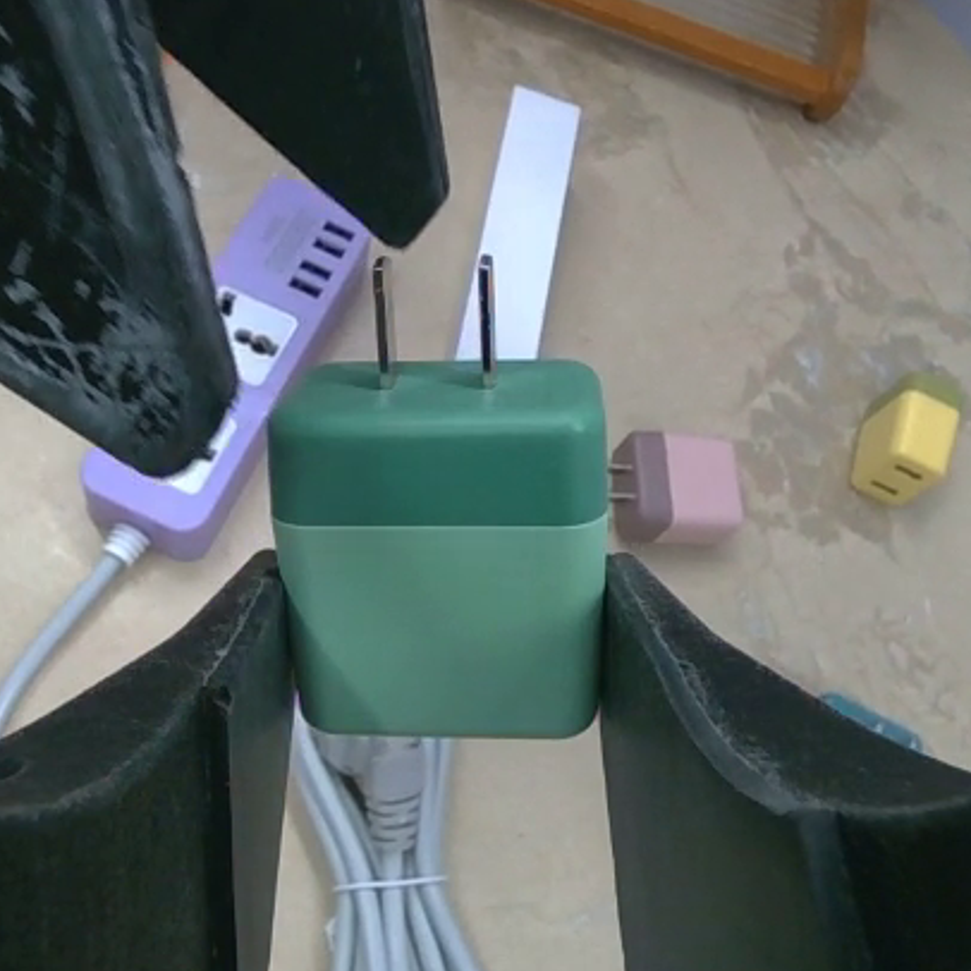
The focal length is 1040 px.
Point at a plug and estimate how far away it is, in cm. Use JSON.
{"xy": [436, 457], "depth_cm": 12.2}
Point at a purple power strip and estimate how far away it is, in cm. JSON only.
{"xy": [295, 257], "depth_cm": 41.3}
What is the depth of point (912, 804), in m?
0.063
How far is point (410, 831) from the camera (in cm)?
33.9
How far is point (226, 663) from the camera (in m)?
0.100
